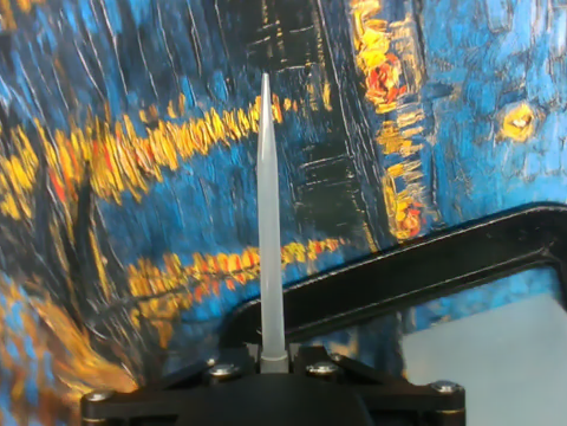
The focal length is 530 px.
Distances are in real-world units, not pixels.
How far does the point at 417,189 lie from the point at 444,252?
51 mm

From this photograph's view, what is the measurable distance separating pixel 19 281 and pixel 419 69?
331 millimetres

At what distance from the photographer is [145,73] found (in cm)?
34.2

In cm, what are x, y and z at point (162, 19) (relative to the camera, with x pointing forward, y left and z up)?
(32.9, 7.4, 11.9)

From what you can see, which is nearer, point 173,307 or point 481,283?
point 481,283

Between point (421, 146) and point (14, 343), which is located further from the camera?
point (14, 343)

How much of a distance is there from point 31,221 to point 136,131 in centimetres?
11.1

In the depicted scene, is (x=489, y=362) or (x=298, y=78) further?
(x=489, y=362)

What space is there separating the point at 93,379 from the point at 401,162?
1.015 feet

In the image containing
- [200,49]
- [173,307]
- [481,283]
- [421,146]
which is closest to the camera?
[200,49]

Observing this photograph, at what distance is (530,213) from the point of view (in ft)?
1.213

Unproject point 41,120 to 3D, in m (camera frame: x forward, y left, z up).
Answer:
(0.359, 0.162, 0.062)

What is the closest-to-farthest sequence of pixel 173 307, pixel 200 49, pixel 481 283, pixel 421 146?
pixel 200 49, pixel 421 146, pixel 481 283, pixel 173 307

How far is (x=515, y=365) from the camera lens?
14.09 inches

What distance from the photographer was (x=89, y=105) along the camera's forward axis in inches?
13.90

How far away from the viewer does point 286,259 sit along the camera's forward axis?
40.0 centimetres

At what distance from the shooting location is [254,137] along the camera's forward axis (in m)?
0.360

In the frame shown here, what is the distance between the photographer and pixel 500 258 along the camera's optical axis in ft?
1.263

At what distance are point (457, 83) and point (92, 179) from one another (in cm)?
25.3

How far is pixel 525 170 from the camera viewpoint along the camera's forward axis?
0.366 m

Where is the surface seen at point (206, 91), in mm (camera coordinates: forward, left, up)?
(348, 50, 79)

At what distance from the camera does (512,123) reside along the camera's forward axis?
353 millimetres

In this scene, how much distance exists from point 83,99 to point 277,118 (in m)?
0.128
